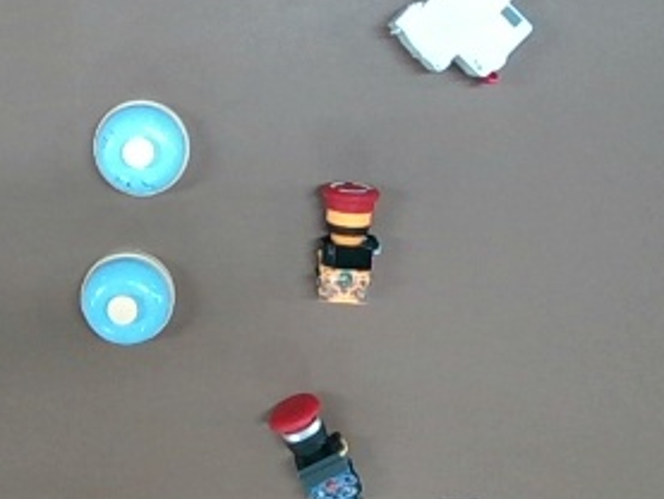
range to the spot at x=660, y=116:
25 inches
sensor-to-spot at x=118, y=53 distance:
24 inches
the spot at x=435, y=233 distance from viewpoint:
25 inches
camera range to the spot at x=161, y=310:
24 inches
